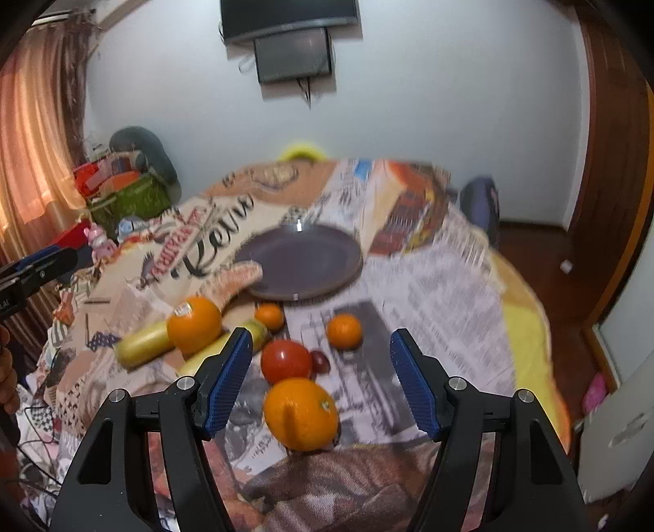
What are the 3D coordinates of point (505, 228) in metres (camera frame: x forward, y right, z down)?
(1.473, 1.362, -0.313)

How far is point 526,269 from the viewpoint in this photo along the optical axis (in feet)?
3.772

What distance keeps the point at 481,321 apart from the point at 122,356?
0.440m

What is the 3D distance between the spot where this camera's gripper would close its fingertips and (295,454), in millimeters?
121

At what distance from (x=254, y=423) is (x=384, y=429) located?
0.379 ft

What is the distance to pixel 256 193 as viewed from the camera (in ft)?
1.923

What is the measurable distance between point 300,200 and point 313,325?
368mm

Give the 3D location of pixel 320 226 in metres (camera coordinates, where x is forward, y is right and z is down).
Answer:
(0.438, 0.001, -0.078)

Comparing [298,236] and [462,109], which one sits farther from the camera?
[462,109]

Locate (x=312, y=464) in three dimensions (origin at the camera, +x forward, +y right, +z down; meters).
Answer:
(0.159, -0.006, 0.154)

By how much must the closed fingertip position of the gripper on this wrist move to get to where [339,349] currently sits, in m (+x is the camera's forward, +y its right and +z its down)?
(0.133, 0.020, 0.048)

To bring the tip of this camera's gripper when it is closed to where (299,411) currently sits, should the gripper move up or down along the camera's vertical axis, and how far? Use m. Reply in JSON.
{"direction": "down", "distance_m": 0.064}

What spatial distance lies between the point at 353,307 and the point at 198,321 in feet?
0.594

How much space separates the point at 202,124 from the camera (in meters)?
1.245

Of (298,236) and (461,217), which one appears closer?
(298,236)

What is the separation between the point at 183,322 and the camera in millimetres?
226

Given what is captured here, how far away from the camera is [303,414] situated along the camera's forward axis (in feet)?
0.529

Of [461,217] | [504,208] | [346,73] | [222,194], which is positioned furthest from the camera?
[504,208]

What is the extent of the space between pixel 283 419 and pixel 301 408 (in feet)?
0.053

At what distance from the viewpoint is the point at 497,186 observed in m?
1.301

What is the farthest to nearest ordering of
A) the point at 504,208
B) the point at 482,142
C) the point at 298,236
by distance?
the point at 504,208 > the point at 482,142 > the point at 298,236

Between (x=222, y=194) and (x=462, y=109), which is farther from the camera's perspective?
(x=462, y=109)

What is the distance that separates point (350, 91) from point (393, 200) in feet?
3.300

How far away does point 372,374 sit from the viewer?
0.234 meters

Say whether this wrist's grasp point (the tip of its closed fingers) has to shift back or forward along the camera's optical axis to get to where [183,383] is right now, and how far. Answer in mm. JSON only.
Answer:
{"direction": "back", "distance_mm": 59}

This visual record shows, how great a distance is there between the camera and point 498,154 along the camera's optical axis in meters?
1.167

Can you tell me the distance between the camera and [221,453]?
0.156 m
